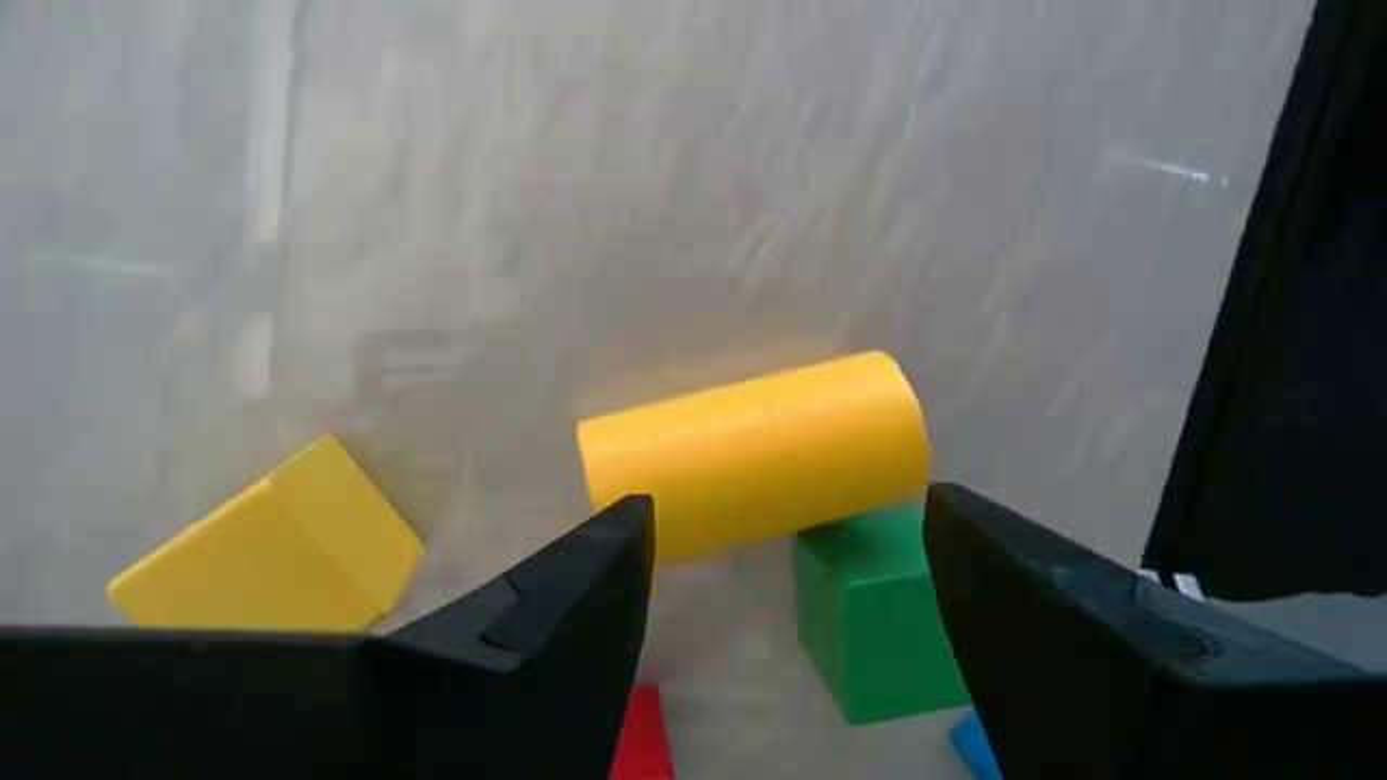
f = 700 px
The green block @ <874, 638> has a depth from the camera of 5.2 inches.
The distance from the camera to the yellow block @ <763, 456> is 4.8 inches.
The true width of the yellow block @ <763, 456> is 1.1 inches.
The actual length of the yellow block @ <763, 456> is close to 2.4 inches.
